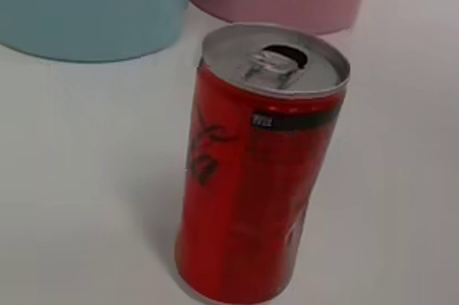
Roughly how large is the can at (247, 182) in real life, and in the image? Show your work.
Physical size: about 10.9 cm
Opposite edges: (220, 302), (283, 30)
Size in the image = sqrt((283 - 220)^2 + (302 - 30)^2) = 279 px
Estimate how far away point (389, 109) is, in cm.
41.4
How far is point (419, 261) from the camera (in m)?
0.292
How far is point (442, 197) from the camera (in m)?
0.337
